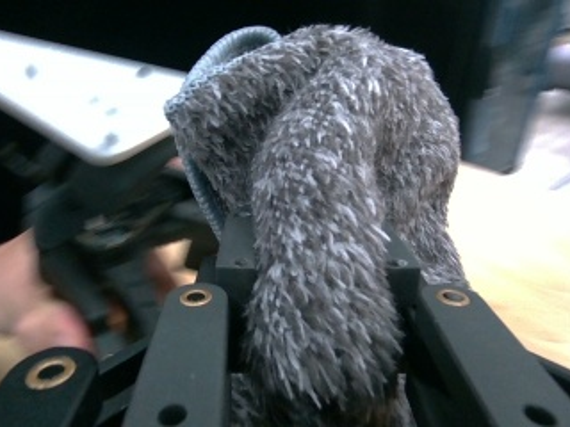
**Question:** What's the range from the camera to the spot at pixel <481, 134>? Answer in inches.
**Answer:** 62.8 inches.

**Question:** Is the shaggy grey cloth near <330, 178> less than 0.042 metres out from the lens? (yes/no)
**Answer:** No.

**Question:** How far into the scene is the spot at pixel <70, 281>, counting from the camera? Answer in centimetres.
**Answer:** 13.8 centimetres.

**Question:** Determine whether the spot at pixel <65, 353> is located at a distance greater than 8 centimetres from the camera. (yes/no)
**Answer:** No.

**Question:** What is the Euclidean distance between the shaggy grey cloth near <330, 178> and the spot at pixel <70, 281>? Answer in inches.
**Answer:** 4.4 inches.

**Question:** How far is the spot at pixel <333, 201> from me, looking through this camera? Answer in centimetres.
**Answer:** 7.4 centimetres.

